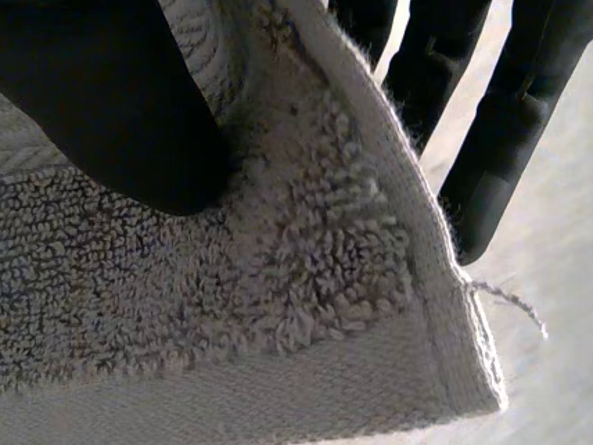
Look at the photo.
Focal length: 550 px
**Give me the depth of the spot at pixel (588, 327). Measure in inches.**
It's about 36.5 inches away.

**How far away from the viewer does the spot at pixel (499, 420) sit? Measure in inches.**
I'd say 32.8 inches.

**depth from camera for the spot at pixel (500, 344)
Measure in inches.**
Roughly 32.6 inches.

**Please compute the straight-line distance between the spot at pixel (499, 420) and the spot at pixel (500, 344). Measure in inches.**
Approximately 4.7 inches.

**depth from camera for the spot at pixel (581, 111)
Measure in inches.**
34.8 inches.

